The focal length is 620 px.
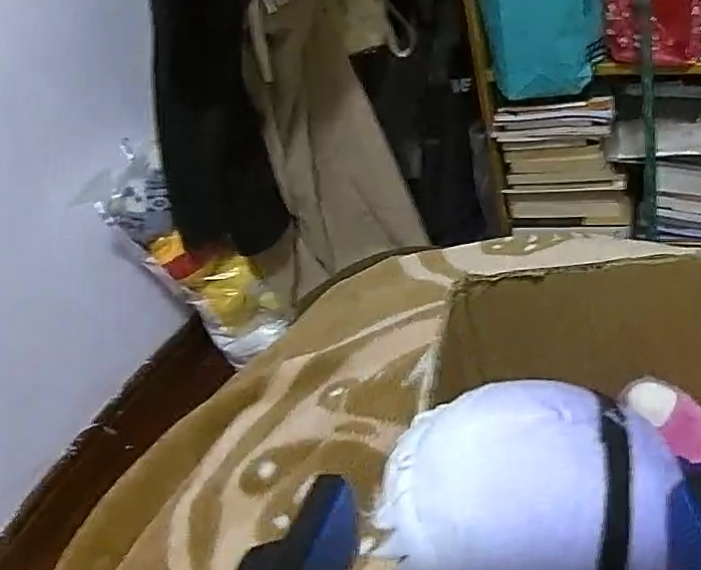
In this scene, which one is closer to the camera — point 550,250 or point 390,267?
point 550,250

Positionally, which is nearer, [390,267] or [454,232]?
[390,267]

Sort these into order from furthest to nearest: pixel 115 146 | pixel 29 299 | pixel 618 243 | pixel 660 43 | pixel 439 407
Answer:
pixel 115 146, pixel 29 299, pixel 660 43, pixel 618 243, pixel 439 407

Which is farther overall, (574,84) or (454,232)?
(454,232)

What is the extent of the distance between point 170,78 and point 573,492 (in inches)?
35.94

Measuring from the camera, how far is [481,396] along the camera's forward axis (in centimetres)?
13.6

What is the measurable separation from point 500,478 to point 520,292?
0.370 feet

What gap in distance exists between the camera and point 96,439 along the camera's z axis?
106.9 centimetres

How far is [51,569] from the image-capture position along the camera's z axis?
93.3 cm

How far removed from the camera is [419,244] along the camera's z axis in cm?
107.3

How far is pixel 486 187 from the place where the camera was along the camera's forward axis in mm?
1072

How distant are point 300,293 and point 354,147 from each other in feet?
0.90

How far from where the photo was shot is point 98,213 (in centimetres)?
104.2

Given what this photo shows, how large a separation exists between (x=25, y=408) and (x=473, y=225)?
2.881ft

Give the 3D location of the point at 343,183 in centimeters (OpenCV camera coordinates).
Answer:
(-1.5, -17.1, 104.4)

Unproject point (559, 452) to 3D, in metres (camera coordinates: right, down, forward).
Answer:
(0.041, 0.034, 0.116)

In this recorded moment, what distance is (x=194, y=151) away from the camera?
916 mm

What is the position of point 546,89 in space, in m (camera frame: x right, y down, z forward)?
(0.291, -0.308, 0.896)

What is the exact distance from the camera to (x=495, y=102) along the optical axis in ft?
3.16

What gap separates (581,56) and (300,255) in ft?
1.86

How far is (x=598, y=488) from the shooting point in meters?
0.11

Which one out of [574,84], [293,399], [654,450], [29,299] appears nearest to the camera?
[654,450]

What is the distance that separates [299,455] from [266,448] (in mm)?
29
